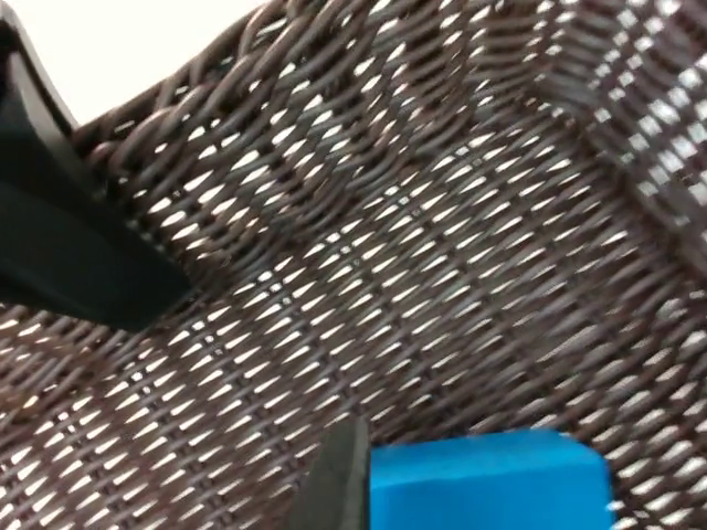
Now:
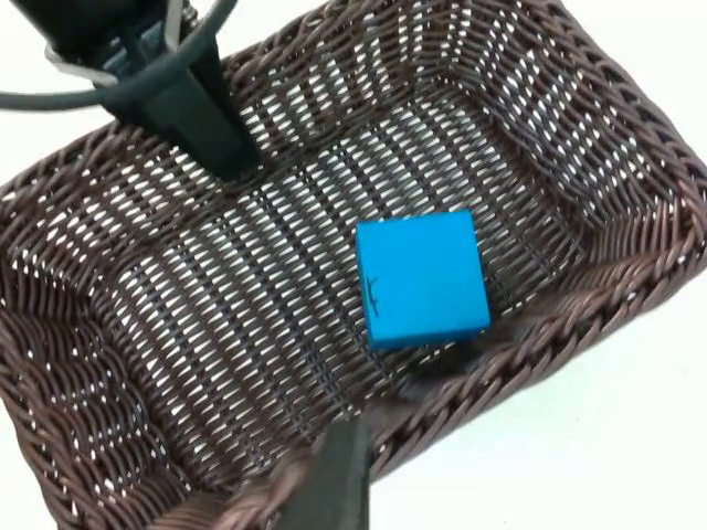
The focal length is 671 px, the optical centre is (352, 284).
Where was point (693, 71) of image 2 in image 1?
out of view
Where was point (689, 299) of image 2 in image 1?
out of view
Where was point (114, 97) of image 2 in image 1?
moved
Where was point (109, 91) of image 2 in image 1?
out of view
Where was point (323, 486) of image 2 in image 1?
on the gripper
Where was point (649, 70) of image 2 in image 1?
out of view
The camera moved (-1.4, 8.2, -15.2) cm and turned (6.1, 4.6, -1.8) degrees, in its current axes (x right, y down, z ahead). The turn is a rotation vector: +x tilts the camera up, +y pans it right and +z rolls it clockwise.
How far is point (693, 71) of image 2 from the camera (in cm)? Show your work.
In image 1: out of view, so can't triangulate
Estimated depth ≈ 54.5 cm
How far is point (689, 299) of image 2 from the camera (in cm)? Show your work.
In image 1: out of view, so can't triangulate
Estimated depth ≈ 44.4 cm
